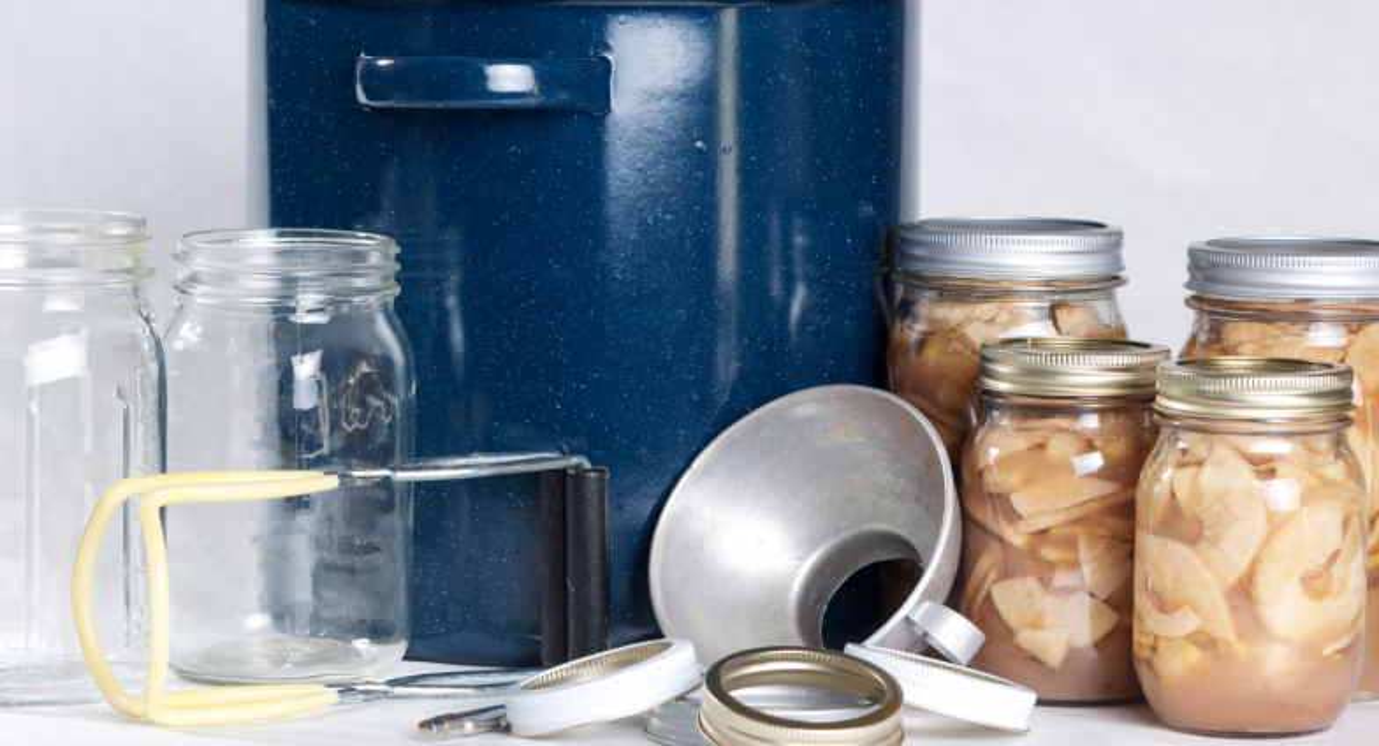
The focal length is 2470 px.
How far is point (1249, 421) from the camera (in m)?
0.86
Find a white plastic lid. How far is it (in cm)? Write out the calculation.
Pixel: (602, 687)
Edges: (507, 715), (697, 660)
Size in the image = √((697 − 507)² + (715 − 660)²) = 198 px
Real size ≈ 6.9 cm
Distance = focal length × real size ÷ size in the image = 2470 × 6.9 ÷ 198 = 86.1 cm
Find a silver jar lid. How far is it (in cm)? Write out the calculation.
Pixel: (1012, 248)
Edges: (901, 247), (1121, 248)
Size in the image = √((1121 − 901)² + (248 − 247)²) = 220 px
Real size ≈ 8.8 cm
Distance = focal length × real size ÷ size in the image = 2470 × 8.8 ÷ 220 = 98.8 cm
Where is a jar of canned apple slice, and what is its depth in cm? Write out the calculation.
Pixel: (1251, 548)
Edges: (1244, 734), (1254, 358)
Size in the image = √((1254 − 1244)² + (734 − 358)²) = 376 px
Real size ≈ 13.3 cm
Distance = focal length × real size ÷ size in the image = 2470 × 13.3 ÷ 376 = 87.4 cm
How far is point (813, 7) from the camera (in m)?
0.98
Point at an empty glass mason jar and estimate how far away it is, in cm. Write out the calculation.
Pixel: (291, 409)
Edges: (287, 229), (291, 680)
Size in the image = √((291 − 287)² + (680 − 229)²) = 451 px
Real size ≈ 17.4 cm
Distance = focal length × real size ÷ size in the image = 2470 × 17.4 ÷ 451 = 95.3 cm
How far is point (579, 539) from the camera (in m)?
0.95
